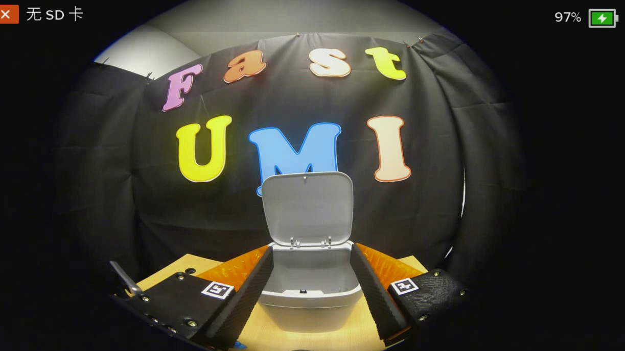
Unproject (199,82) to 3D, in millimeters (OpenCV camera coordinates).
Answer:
(-591, -555, 558)

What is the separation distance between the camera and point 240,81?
0.568 m

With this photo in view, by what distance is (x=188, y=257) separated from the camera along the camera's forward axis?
536mm

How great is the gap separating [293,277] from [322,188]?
28.4cm

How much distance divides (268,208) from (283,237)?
0.288ft

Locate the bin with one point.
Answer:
[309,310]

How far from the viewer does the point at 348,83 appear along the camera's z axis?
0.586 meters

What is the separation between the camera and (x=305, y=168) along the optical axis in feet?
1.938

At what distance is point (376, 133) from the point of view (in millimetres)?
594

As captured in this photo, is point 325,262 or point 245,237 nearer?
point 325,262

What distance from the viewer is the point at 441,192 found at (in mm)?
561

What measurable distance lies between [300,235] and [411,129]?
64.0 centimetres

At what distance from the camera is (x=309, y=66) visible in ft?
1.901

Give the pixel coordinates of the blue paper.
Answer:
[237,344]

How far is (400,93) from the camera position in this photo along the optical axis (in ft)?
1.915

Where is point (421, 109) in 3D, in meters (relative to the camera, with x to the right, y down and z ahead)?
(0.504, -0.353, 0.576)

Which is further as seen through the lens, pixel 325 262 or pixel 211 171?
pixel 211 171

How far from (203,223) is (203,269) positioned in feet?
0.799
